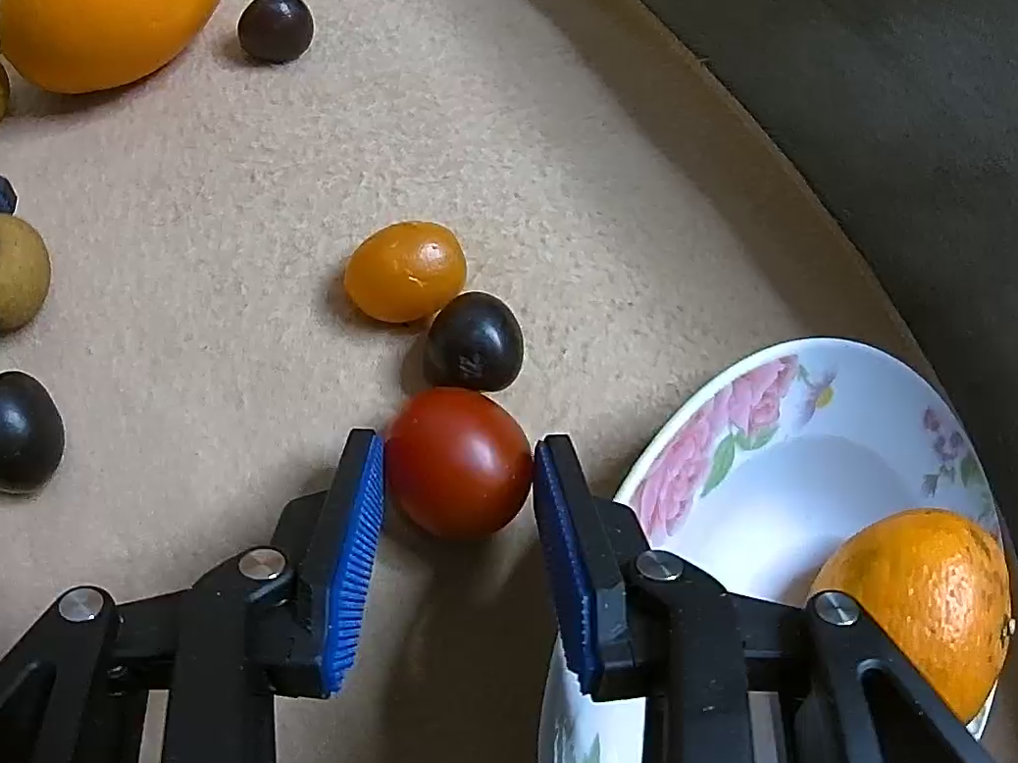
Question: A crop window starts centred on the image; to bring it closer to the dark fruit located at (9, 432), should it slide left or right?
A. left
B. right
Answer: A.

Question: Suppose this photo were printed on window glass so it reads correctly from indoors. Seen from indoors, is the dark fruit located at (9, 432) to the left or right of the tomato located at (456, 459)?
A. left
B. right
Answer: A.

